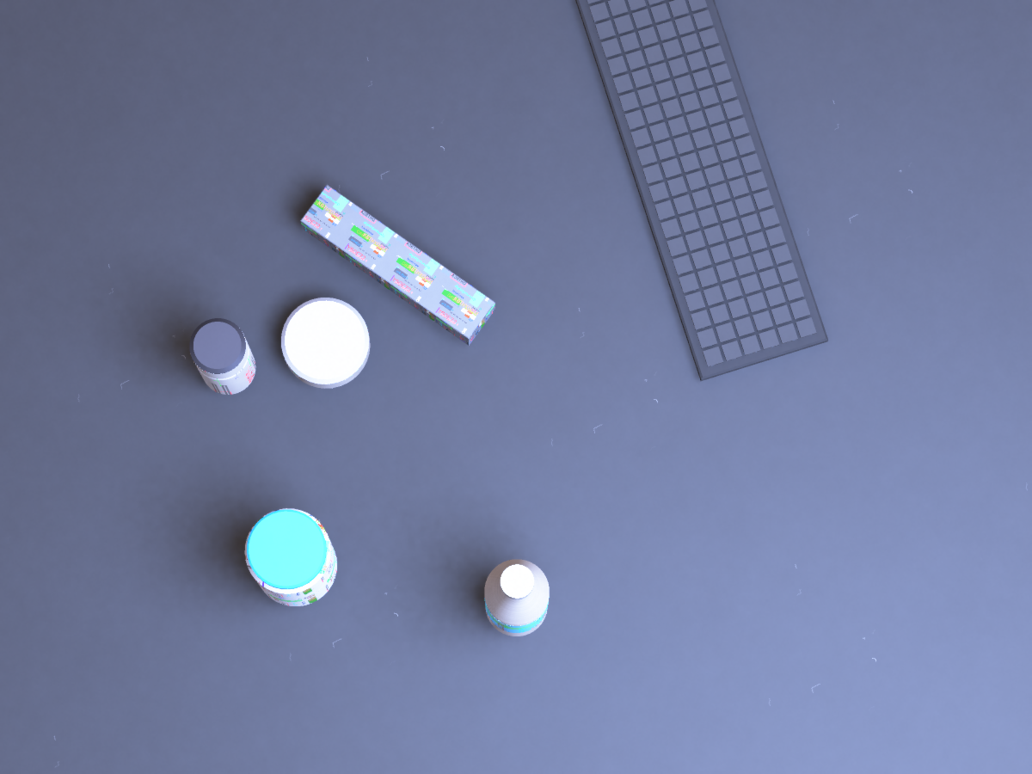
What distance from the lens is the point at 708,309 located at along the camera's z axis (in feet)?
10.831

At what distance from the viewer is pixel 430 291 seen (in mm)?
3274

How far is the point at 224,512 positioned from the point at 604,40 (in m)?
0.594

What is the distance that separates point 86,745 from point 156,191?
0.544m

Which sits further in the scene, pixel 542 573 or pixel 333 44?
pixel 333 44

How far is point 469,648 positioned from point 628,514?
0.200 metres

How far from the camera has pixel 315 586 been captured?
316.2 cm

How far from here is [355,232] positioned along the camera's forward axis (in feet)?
10.771

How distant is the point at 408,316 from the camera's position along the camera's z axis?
331.3 centimetres

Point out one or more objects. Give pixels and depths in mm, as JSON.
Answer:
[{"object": "can", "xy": [325, 342], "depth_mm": 3274}, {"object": "jar", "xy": [291, 557], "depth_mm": 3123}]

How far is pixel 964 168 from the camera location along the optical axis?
10.953 feet

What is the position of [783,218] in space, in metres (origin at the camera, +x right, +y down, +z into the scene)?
(0.261, -0.164, 3.316)

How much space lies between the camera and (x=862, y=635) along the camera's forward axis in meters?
3.266

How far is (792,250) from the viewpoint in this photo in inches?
130.34

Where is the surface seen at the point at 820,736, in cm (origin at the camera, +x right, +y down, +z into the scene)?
(29.2, 33.5, 325.1)

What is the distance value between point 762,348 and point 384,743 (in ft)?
1.731

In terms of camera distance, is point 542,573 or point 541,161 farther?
point 541,161
